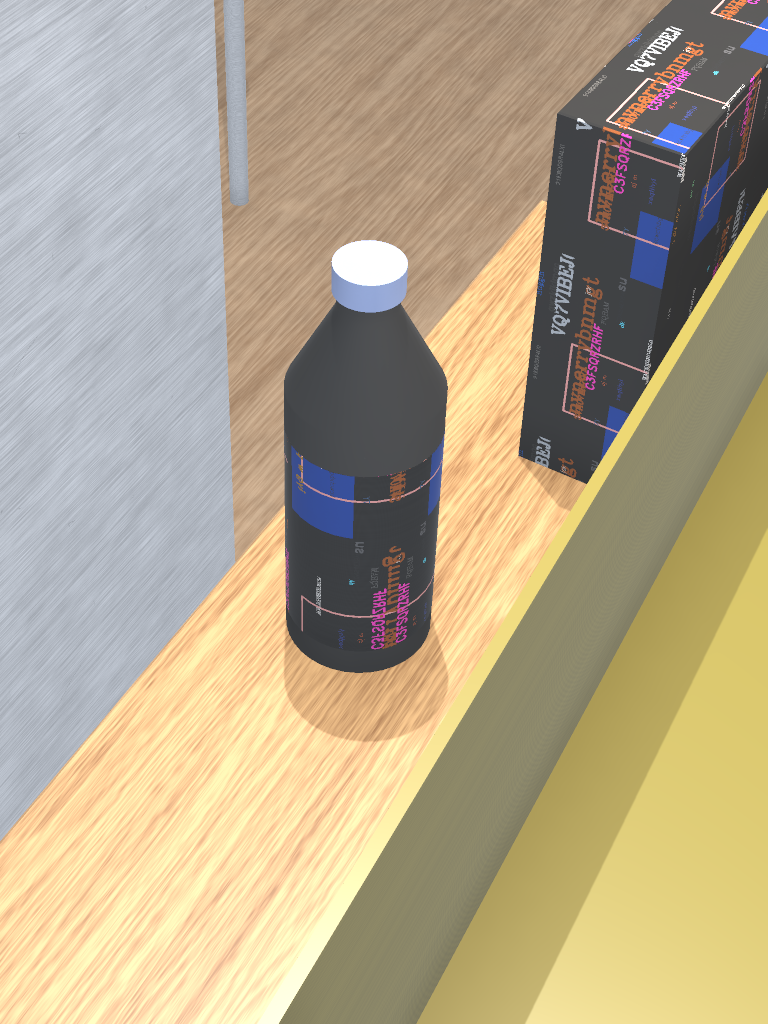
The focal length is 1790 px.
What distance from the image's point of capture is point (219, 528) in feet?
4.753

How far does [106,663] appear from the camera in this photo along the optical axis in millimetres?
1349

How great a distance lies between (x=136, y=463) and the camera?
127.6 cm

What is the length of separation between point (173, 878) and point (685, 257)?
364mm

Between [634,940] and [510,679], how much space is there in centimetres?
15.3

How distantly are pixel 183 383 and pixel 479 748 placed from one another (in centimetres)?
71.5

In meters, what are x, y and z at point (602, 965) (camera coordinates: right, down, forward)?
(0.087, 0.181, 0.714)

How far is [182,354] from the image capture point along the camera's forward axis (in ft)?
4.199

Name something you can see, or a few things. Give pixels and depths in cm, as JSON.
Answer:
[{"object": "bottle", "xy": [363, 471], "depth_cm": 73.5}]

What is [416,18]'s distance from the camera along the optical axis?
3.093 m

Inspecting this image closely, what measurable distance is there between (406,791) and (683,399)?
0.273 m

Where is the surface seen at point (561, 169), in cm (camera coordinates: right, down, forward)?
(8.0, -15.4, 80.6)

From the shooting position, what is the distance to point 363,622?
2.621ft

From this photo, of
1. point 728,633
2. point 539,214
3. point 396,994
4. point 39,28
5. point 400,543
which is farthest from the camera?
point 539,214

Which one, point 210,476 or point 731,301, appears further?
point 210,476

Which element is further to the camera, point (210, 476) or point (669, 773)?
point (210, 476)

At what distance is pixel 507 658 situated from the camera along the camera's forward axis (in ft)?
2.036

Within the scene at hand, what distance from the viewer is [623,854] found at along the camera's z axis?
0.752 m
